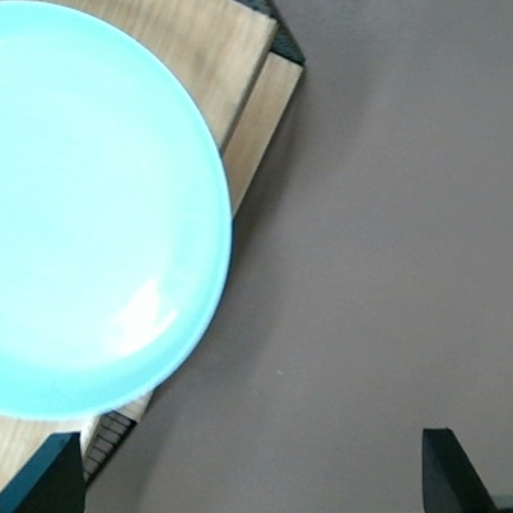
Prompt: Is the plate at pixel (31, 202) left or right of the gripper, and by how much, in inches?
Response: left: 4.2 in

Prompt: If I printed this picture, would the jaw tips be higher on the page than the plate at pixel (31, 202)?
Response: no

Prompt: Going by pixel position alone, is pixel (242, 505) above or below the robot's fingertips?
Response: below

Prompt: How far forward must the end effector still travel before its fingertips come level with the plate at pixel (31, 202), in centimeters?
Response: 11.2 cm

